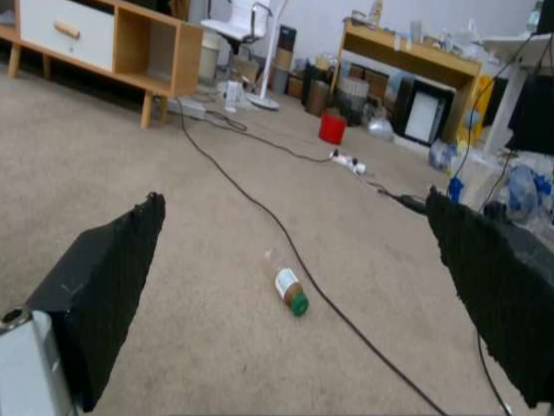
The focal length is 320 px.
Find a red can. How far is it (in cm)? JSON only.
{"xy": [334, 125], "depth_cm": 226.4}
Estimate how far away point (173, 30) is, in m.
1.582
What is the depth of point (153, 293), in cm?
64.6
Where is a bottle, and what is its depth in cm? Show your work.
Location: (285, 280)
Edge pixels: (267, 250), (304, 313)
Size in the image = sqrt((304 - 267)^2 + (313 - 250)^2) = 73 px
Actual size ≈ 16.5 cm
Depth = focal length * actual size / size in the image = 320 * 16.5 / 73 = 72.3 cm
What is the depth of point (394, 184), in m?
1.886
